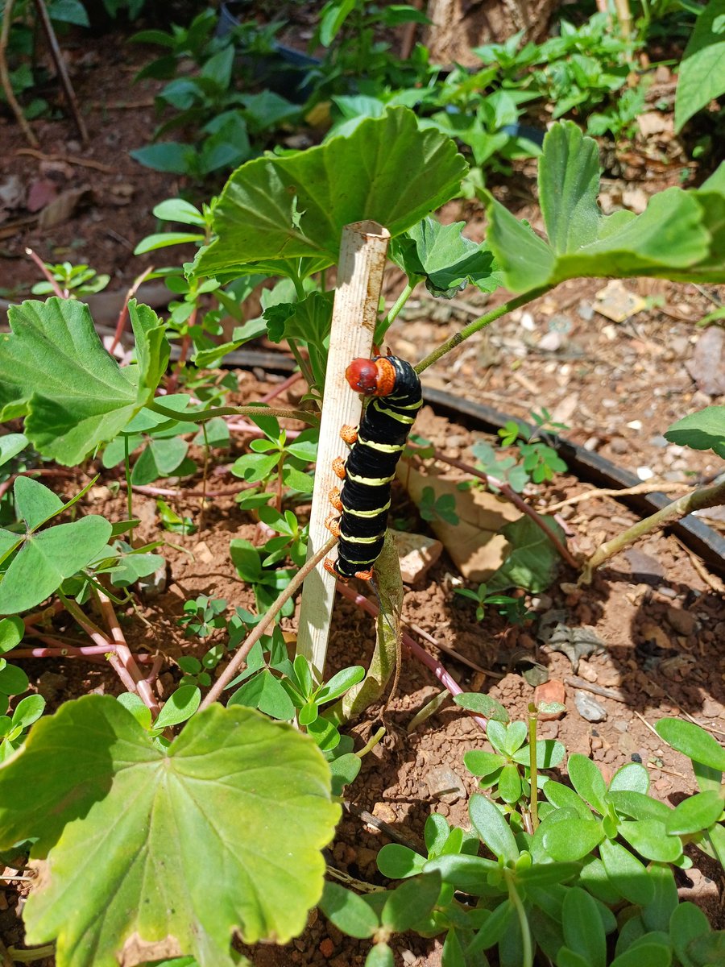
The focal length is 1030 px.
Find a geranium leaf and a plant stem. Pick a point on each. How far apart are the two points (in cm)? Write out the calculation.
Geranium leaf: pixel (330, 194), depth ~ 38.9 cm
Plant stem: pixel (264, 627), depth ~ 41.2 cm
Offset across the image ~ 16.8 cm
Depth offset = 41.2 - 38.9 = 2.3 cm
Total distance = sqrt(offset across the image**2 + depth offset**2) = sqrt(16.8**2 + 2.3**2) = 17.0 cm
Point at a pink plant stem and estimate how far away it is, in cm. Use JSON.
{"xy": [412, 649], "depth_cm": 51.3}
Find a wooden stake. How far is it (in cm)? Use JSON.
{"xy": [339, 411], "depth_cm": 42.2}
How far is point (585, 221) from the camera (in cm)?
41.2
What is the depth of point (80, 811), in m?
0.37
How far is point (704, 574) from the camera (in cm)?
61.1
